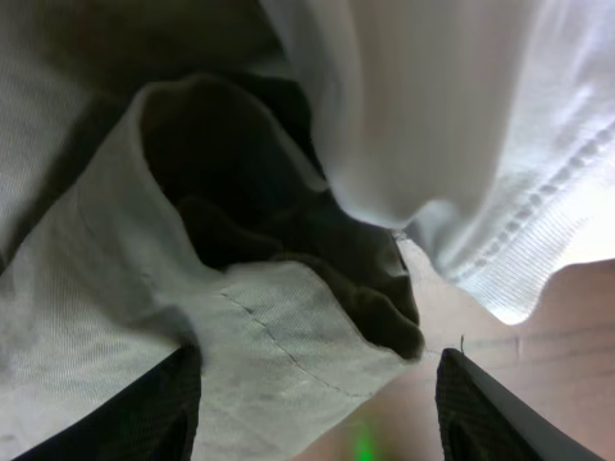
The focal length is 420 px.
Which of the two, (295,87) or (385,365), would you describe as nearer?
(295,87)

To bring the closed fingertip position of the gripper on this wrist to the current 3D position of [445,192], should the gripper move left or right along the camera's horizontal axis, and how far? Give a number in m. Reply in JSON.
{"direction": "right", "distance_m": 0.022}

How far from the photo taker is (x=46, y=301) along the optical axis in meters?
0.100

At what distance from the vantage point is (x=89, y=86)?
0.271 ft

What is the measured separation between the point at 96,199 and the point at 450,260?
74mm

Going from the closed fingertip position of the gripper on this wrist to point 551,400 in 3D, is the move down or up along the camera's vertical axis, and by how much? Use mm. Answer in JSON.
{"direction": "down", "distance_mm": 33}

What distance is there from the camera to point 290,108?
8.3cm

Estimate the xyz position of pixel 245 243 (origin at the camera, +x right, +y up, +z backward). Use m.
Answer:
(-0.014, -0.003, -0.093)

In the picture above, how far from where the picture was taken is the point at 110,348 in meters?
0.104

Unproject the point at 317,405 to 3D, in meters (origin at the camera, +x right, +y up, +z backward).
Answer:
(0.003, -0.047, -0.112)

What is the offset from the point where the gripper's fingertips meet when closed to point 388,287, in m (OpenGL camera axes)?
(0.018, 0.020, -0.007)

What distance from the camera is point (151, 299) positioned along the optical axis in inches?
3.58

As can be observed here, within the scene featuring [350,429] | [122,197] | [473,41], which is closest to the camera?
[473,41]

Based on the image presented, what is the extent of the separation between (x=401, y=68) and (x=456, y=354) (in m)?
0.060

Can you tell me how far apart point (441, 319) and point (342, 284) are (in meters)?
0.051

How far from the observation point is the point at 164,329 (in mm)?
96

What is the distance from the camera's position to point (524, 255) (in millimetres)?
85

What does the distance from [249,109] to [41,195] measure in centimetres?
5.7

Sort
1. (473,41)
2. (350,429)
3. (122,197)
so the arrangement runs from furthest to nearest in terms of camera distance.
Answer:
(350,429)
(122,197)
(473,41)

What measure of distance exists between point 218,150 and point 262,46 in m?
0.022

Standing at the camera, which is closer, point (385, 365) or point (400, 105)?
point (400, 105)

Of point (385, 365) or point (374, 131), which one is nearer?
point (374, 131)

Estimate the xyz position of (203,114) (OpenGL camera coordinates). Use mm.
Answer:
(-20, 23, -81)

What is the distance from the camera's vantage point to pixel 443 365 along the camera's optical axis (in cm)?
9.0

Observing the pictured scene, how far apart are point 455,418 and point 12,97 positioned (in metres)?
0.110

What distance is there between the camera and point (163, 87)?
2.95 inches

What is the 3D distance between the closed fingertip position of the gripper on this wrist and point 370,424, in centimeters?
9.6
